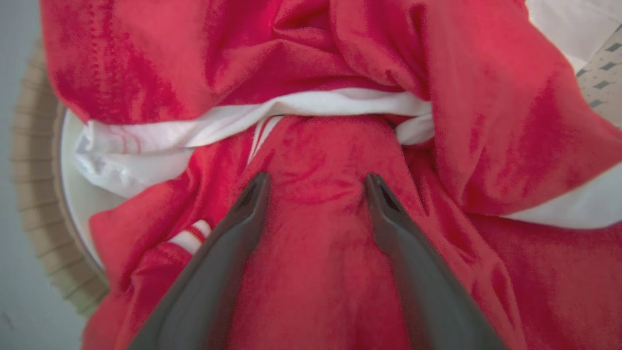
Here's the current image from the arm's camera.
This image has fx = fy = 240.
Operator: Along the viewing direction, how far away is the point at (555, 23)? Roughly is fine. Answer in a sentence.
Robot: The z-distance from the camera to the point at (555, 23) is 151mm.
